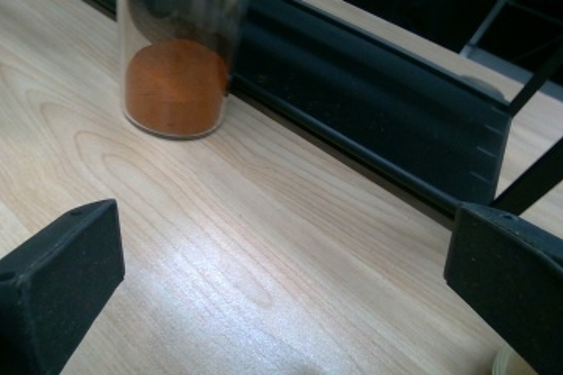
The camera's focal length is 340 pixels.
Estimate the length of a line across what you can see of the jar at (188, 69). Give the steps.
True size: about 7.4 cm
Opposite edges: (122, 69), (230, 69)
Size in the image = 230 - 122 = 108 px
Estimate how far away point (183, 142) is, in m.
0.254
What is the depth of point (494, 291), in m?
0.078
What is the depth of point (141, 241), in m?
0.192
